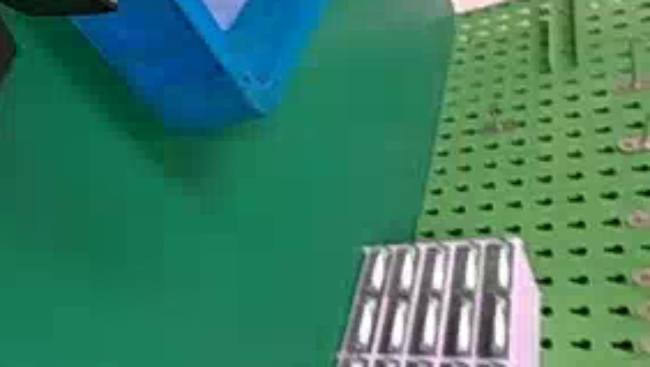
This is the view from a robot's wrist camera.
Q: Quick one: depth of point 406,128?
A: Roughly 92.1 centimetres
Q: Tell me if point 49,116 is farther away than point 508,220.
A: Nope
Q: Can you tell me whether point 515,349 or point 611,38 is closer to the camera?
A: Point 515,349
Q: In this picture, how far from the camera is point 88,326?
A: Roughly 36.1 centimetres
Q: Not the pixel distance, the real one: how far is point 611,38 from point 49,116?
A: Roughly 102.4 centimetres
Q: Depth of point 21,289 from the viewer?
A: Roughly 32.7 centimetres
